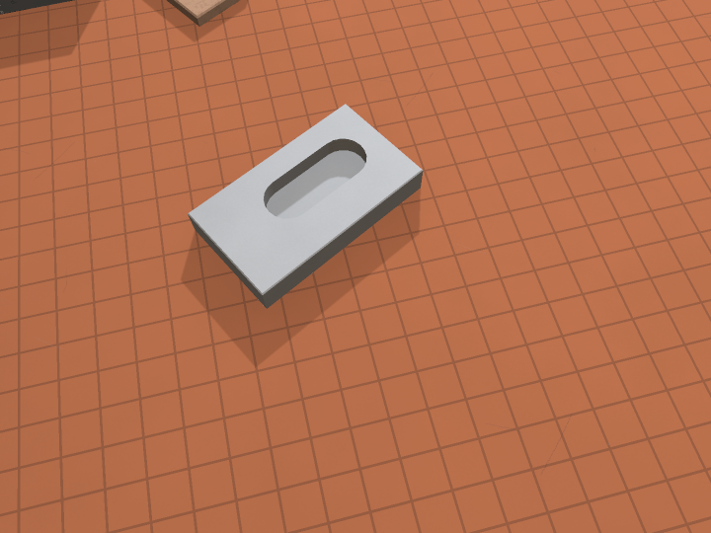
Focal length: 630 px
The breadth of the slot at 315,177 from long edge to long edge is 21 mm.
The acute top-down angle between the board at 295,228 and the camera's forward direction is 49 deg.
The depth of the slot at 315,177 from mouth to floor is 8 mm.
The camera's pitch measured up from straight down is 27 deg.
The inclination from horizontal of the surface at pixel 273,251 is 0 deg.
